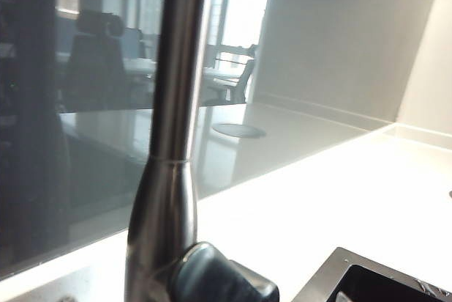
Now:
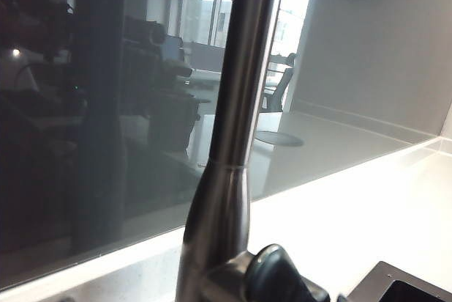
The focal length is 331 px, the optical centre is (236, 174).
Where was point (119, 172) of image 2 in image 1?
[56, 173]
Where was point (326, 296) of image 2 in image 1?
[274, 288]
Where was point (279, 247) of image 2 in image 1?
[209, 245]
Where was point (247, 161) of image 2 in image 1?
[190, 155]
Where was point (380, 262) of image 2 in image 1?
[337, 248]
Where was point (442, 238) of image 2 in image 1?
[397, 221]
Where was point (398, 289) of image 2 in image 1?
[354, 273]
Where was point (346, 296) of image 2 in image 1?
[305, 284]
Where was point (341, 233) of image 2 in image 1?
[302, 222]
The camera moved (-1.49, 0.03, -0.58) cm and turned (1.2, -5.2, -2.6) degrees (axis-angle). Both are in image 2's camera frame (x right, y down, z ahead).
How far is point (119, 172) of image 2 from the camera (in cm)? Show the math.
Same point in image 1: (56, 173)
Lens distortion: small
Without the rotation = (56, 173) rotated by (-1.2, 5.2, 2.6) degrees = (93, 173)
Parallax in x = 93 − 119 = -26 px
Pixels from centre = 93 − 236 = -143 px
Depth = (focal length × move right − pixels from centre × move ahead) ÷ parallax = (331 × (-1.49) − (-143) × (-0.58)) ÷ (-26) = (-493.19 − 82.94) ÷ (-26) = -576.13 ÷ (-26) = 22.2 cm
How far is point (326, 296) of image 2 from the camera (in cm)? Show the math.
Same point in image 1: (274, 288)
Lens distortion: small
Without the rotation = (274, 288) rotated by (-1.2, 5.2, 2.6) degrees = (300, 300)
Parallax in x = 300 − 326 = -26 px
Pixels from centre = 300 − 236 = 64 px
Depth = (focal length × move right − pixels from centre × move ahead) ÷ parallax = (331 × (-1.49) − 64 × (-0.58)) ÷ (-26) = (-493.19 − (-37.12)) ÷ (-26) = -456.07 ÷ (-26) = 17.5 cm
